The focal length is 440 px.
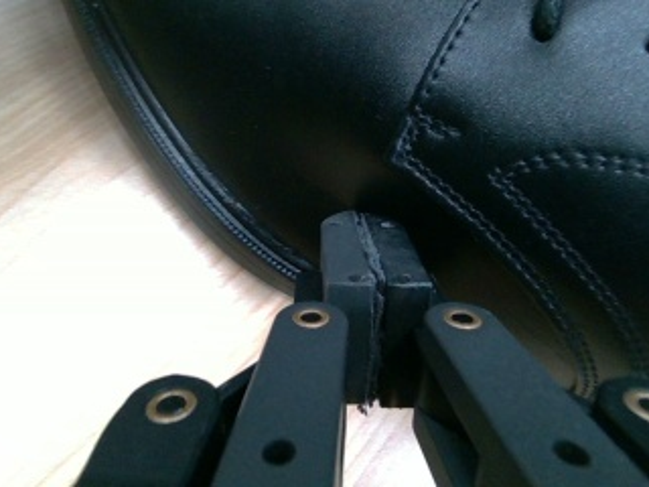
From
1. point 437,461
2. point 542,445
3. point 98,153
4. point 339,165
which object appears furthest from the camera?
point 98,153

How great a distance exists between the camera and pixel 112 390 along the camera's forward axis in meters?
0.106

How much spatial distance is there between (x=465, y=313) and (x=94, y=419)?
3.47 inches

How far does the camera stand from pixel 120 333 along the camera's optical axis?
0.361 ft

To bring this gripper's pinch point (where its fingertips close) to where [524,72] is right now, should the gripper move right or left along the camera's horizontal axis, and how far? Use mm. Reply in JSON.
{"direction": "right", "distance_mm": 28}

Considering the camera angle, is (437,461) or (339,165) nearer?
(437,461)

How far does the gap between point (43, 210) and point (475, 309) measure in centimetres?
10.7

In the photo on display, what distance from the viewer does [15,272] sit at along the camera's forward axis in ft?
0.346

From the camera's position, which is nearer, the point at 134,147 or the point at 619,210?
the point at 619,210

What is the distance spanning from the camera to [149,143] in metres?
0.100

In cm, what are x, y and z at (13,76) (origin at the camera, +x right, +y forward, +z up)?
(-8.6, 11.9, 4.6)

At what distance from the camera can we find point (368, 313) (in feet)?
0.262

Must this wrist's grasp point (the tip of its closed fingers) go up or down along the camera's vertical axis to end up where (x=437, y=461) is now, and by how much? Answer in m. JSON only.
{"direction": "down", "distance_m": 0.034}

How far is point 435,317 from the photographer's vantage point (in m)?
0.075

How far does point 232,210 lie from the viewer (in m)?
0.106

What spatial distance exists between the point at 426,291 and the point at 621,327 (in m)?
0.042

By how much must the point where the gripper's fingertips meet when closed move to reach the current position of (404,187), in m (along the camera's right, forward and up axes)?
(0.009, -0.020, 0.014)

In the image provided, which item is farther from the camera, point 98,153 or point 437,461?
point 98,153

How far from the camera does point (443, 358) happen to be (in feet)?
0.221

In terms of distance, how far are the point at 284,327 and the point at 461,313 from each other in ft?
0.099

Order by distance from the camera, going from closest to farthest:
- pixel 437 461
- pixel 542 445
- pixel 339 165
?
pixel 542 445, pixel 437 461, pixel 339 165

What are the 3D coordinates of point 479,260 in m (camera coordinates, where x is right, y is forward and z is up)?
(0.032, 0.093, -0.004)

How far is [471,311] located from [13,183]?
4.52 inches

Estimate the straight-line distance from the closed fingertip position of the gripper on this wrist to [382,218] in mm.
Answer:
16

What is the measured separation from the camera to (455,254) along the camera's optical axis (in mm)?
95

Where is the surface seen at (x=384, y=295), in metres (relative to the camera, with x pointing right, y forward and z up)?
(0.011, 0.081, -0.009)

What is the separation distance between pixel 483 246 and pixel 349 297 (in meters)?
0.032
